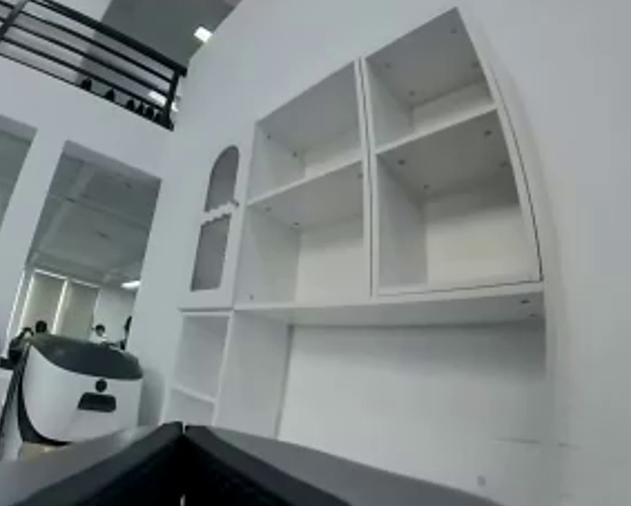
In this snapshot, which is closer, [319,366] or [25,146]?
[319,366]

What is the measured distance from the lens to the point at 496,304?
1.837 feet

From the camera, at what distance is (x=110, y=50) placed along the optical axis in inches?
85.55

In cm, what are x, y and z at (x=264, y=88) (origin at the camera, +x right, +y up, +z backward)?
(-21.1, 81.5, -157.8)

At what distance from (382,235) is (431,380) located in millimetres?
342

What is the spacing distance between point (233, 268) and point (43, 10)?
2881 millimetres

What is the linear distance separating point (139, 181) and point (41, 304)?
494.9cm

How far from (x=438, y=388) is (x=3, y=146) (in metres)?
3.265

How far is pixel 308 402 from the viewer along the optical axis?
923 mm

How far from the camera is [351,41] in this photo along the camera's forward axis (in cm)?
123.6

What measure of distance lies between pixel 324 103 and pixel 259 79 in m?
0.840

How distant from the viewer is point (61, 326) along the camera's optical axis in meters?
5.197

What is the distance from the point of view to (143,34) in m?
3.387

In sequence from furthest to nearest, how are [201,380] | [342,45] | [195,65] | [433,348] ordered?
[195,65] → [342,45] → [201,380] → [433,348]

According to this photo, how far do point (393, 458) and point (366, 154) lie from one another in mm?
669

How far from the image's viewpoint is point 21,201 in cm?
144.4

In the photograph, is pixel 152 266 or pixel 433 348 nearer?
pixel 433 348

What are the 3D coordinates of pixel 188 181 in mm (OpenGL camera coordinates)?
(-732, 437, -1880)

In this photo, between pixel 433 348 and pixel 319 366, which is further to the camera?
pixel 319 366

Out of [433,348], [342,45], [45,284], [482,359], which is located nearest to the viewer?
[482,359]

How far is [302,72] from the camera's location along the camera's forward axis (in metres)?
1.399

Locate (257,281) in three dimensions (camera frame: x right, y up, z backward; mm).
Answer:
(-161, -82, -954)

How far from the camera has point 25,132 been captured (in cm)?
158.2
